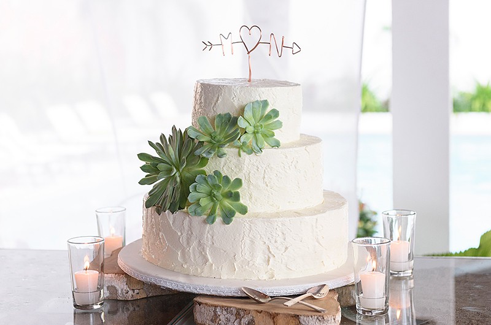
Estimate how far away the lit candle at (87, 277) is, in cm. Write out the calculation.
Edge pixels: (86, 255), (86, 305)
True size ≈ 6.5 cm
Size in pixels = 305 - 255 = 50 px
Focal length ≈ 1000 px
Depth = focal length · true size / size in pixels = 1000 · 6.5 / 50 = 130.0 cm
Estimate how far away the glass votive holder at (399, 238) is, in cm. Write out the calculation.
Edge pixels: (398, 209), (398, 276)
True size ≈ 9.8 cm
Size in pixels = 276 - 209 = 67 px
Depth = focal length · true size / size in pixels = 1000 · 9.8 / 67 = 146.3 cm
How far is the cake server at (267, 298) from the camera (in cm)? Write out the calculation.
Edge pixels: (242, 291), (325, 310)
True size ≈ 10.8 cm
Size in pixels = √((325 - 242)² + (310 - 291)²) = 85 px
Depth = focal length · true size / size in pixels = 1000 · 10.8 / 85 = 127.1 cm
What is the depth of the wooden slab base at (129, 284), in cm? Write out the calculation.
Edge pixels: (104, 292), (177, 292)
True size ≈ 10.0 cm
Size in pixels = 177 - 104 = 73 px
Depth = focal length · true size / size in pixels = 1000 · 10.0 / 73 = 137.0 cm
